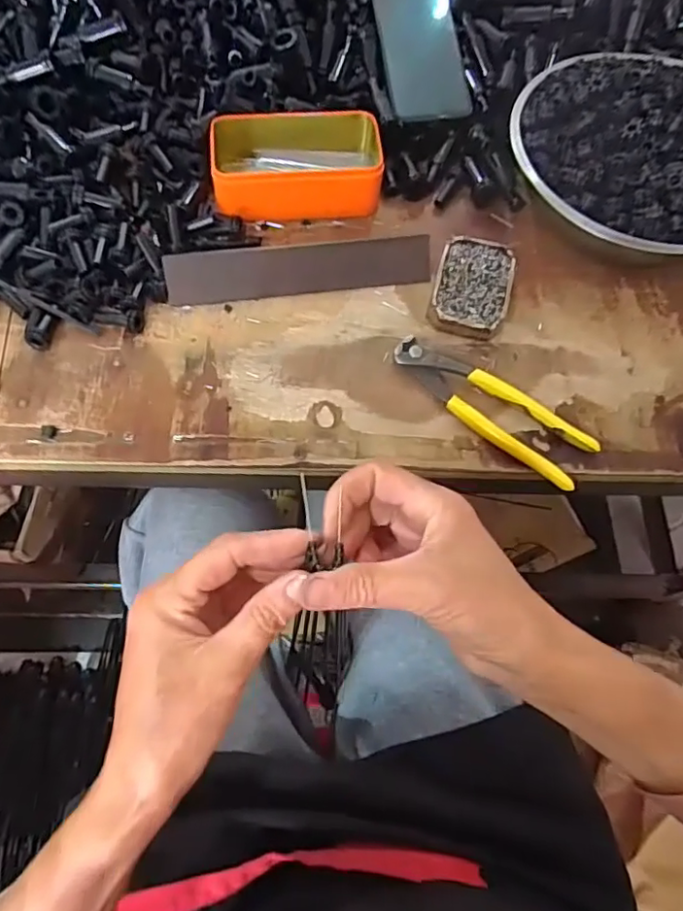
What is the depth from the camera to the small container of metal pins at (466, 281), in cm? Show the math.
Edge pixels: (484, 239), (465, 336)
Physical size parallel to the image plane ≈ 8.2 cm
Size in pixels = √((484 - 465)² + (336 - 239)²) = 99 px
Focal length ≈ 570 px
Depth = focal length · physical size / size in pixels = 570 · 8.2 / 99 = 47.2 cm
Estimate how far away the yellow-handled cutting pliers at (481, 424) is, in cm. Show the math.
Edge pixels: (410, 335), (593, 453)
Physical size parallel to the image plane ≈ 16.7 cm
Size in pixels = √((593 - 410)² + (453 - 335)²) = 218 px
Depth = focal length · physical size / size in pixels = 570 · 16.7 / 218 = 43.7 cm
